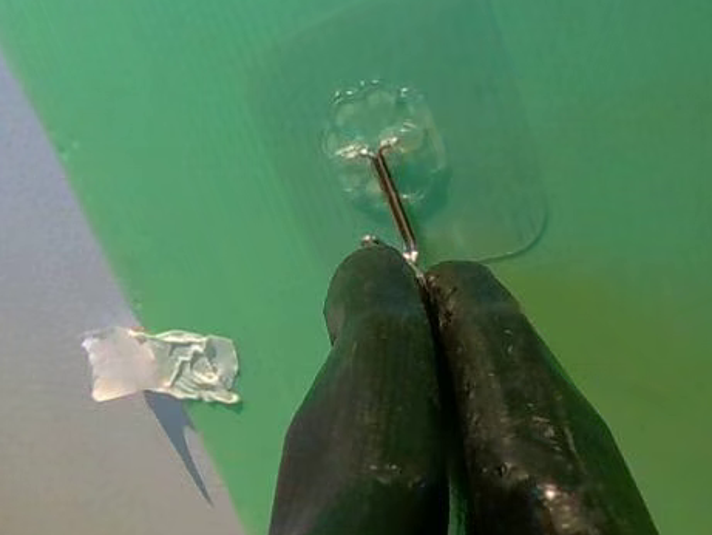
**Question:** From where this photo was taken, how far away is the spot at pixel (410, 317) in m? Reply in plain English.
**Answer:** That's 0.076 m.

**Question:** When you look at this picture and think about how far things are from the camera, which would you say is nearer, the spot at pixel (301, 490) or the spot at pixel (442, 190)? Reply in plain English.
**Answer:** The nearer one is the spot at pixel (301, 490).

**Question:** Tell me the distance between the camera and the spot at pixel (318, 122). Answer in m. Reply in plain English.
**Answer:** Its depth is about 0.136 m.

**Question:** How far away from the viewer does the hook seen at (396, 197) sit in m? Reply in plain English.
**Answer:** 0.134 m, roughly.

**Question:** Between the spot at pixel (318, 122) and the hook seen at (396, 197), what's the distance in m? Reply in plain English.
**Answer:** Somewhere around 0.023 m.

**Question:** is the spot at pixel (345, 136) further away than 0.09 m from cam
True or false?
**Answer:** true

